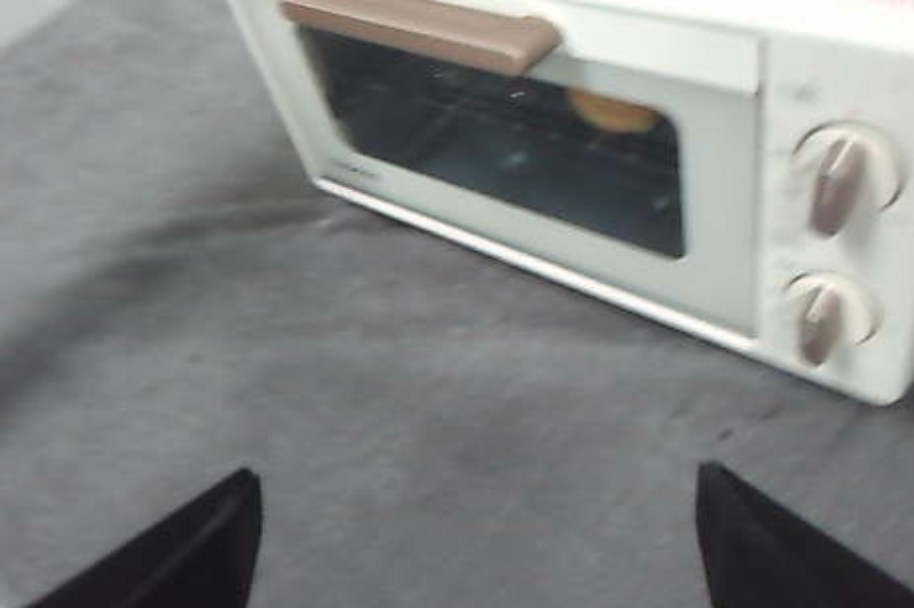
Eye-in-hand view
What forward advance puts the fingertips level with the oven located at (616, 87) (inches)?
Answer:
9.8 inches
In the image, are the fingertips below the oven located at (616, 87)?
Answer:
Yes
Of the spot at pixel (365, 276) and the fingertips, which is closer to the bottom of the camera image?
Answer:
The fingertips
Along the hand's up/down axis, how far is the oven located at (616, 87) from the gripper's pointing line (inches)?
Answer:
Up: 0.7 inches
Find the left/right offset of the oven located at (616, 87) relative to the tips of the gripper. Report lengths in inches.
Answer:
Right: 2.2 inches
